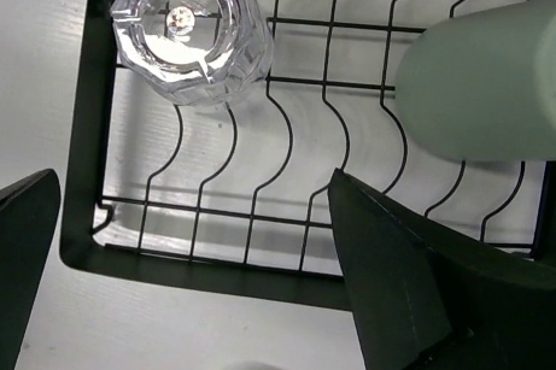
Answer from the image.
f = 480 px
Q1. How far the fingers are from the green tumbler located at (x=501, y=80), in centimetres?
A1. about 12.7 centimeters

